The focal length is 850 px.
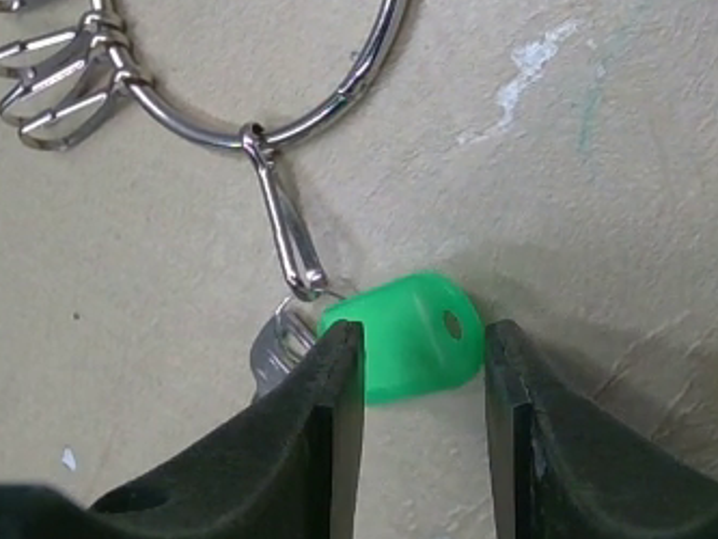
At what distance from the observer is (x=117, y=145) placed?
0.675ft

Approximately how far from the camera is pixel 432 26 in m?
0.157

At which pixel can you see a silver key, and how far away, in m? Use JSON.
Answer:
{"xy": [277, 343], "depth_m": 0.187}

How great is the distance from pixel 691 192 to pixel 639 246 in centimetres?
1.3

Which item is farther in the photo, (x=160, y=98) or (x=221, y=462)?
(x=160, y=98)

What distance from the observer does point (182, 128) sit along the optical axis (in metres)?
0.189

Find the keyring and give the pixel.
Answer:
[249, 132]

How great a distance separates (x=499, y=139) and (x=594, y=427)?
0.240 ft

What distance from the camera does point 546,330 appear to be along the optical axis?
155 millimetres

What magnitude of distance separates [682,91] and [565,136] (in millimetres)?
21

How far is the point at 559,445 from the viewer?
0.288 ft

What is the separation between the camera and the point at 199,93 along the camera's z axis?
0.621 ft

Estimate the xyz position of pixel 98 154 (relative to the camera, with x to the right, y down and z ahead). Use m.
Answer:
(-0.063, -0.028, 0.209)

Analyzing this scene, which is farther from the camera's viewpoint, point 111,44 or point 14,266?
point 14,266

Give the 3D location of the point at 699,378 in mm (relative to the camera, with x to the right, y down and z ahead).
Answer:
(58, 19, 141)

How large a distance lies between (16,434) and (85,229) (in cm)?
6.9

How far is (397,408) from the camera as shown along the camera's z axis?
0.176 meters

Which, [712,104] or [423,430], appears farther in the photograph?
[423,430]

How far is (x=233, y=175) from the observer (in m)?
0.188
